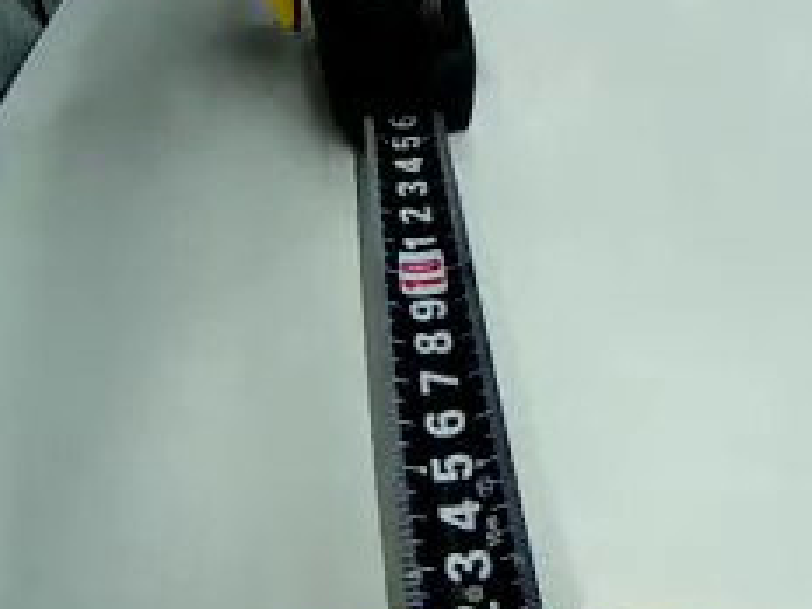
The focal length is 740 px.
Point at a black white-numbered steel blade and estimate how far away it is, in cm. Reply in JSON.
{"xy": [467, 600], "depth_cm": 12.1}
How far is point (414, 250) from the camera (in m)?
0.17
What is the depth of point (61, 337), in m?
0.18
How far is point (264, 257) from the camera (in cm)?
19.1
